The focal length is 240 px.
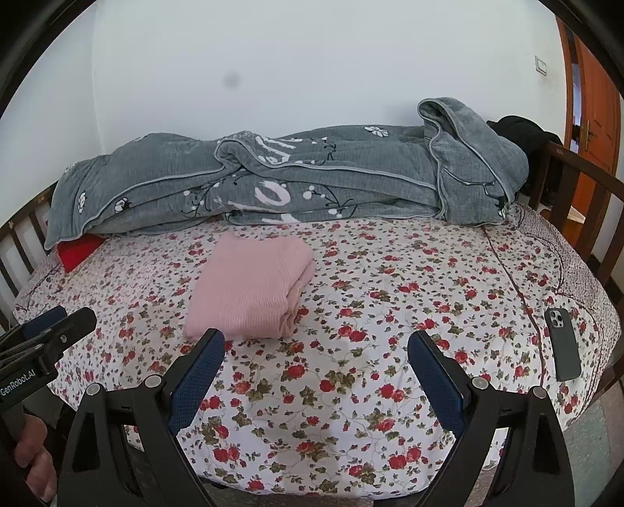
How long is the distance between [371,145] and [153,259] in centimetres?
70.2

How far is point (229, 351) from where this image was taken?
0.32 meters

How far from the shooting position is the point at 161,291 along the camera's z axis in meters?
0.45

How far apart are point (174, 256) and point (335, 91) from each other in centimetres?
77.1

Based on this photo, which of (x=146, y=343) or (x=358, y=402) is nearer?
(x=358, y=402)

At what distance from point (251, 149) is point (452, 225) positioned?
0.60m

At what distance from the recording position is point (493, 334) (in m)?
0.29

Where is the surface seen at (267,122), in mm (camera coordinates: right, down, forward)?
(-187, -544, 787)

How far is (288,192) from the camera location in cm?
60.5

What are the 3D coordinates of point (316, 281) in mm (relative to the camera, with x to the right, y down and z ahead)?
(-1, 30, 444)

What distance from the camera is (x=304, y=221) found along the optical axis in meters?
0.63

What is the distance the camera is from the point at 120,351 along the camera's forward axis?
31.4cm

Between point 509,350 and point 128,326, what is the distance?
66.8 centimetres

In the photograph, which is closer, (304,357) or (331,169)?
(304,357)

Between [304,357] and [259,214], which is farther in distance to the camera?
[259,214]

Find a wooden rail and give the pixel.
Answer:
[563,195]

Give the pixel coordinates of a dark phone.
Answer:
[563,343]

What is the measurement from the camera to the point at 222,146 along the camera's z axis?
23.31 inches

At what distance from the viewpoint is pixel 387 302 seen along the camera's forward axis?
0.38 m
